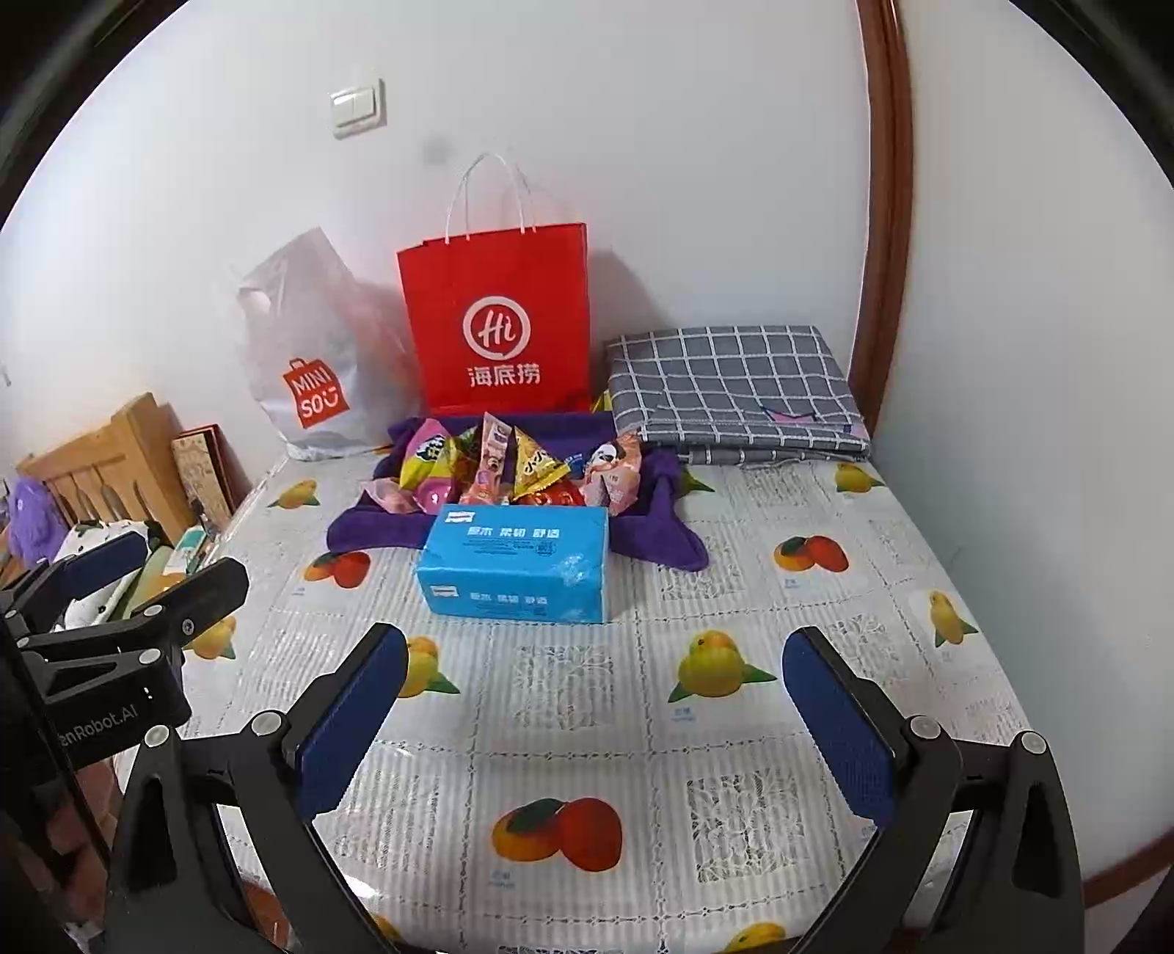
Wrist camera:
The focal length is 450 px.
Question: Set the gripper width for the blue box: how wide is it, in cm? Round it. Format: JSON
Answer: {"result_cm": 10}

Question: i need the depth for the grey checked cloth
Report lengths in cm. Round it. Format: JSON
Answer: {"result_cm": 57}

Question: Distance of the blue box from the lens, in cm? Round it. Format: JSON
Answer: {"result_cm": 34}

Question: Straight-line distance, the blue box at (x=532, y=564) to the grey checked cloth at (x=715, y=392), in cm? Round it. Format: JSON
Answer: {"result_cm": 36}

